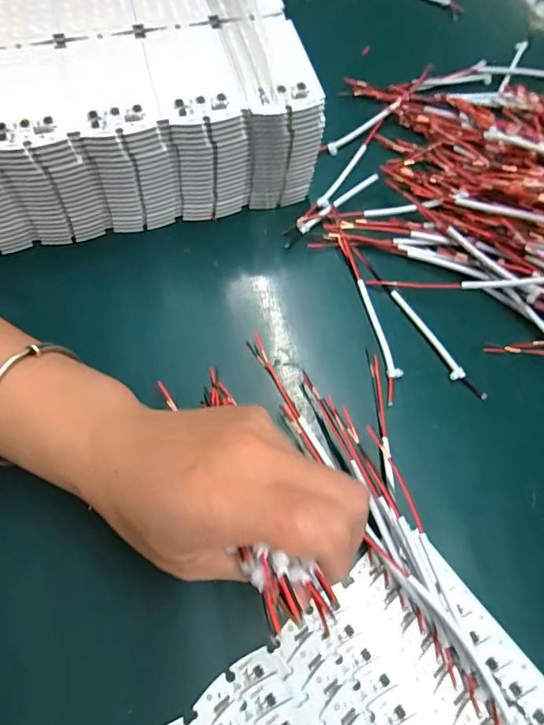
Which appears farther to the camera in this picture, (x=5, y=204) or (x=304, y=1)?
(x=304, y=1)

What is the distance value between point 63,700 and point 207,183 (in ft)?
1.02

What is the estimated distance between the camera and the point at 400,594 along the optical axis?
24.8 cm

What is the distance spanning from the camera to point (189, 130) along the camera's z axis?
28.9 cm

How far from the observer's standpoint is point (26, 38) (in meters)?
0.31

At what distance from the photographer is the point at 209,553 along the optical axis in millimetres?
194

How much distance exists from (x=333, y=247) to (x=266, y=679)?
0.27 metres

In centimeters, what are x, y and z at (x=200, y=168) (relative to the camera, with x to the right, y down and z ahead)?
(-4.7, -12.8, 31.9)

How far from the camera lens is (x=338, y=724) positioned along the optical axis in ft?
0.73

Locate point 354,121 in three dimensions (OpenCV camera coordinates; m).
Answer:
(0.068, -0.199, 0.402)

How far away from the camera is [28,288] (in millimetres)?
341

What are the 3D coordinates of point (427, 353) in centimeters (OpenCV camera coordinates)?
(10.2, -0.6, 31.5)

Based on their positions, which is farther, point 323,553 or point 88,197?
point 88,197

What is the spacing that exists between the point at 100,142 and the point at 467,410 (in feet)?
0.90

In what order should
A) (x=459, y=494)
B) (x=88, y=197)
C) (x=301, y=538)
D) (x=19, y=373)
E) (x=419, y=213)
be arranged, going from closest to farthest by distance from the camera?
(x=301, y=538) < (x=19, y=373) < (x=459, y=494) < (x=88, y=197) < (x=419, y=213)

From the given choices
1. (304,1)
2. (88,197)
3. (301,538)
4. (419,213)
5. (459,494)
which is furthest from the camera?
(304,1)

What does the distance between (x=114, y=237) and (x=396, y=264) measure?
0.20 metres

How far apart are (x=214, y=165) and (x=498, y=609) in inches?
12.22

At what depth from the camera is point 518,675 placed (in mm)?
224

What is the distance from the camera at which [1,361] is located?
0.752 ft

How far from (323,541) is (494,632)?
0.13 m

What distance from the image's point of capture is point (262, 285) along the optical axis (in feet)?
1.10
